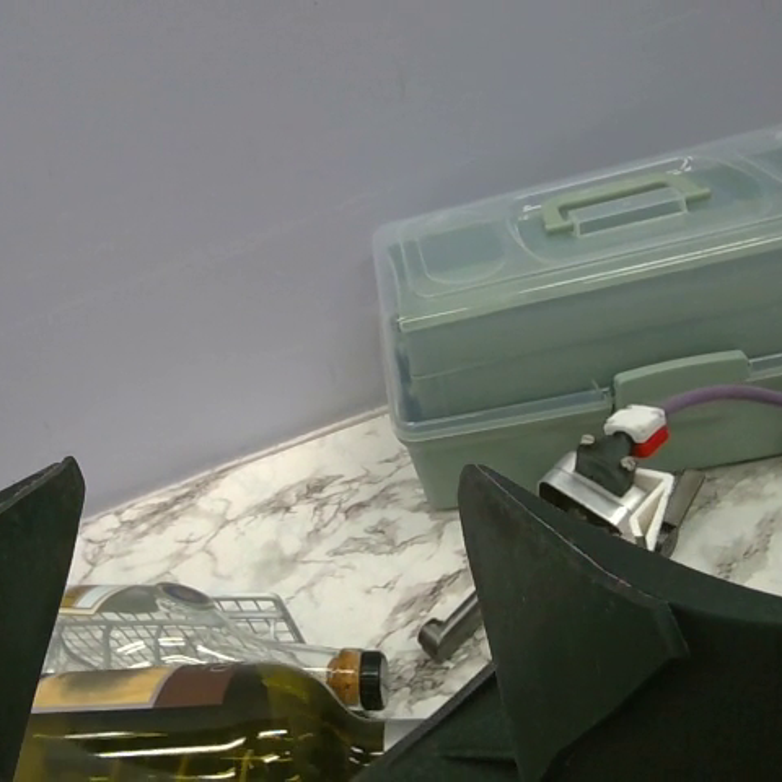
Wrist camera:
Relative to the TCP, is the bottle at pixel (240, 720) off to the right? Answer in JSON.

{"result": false}

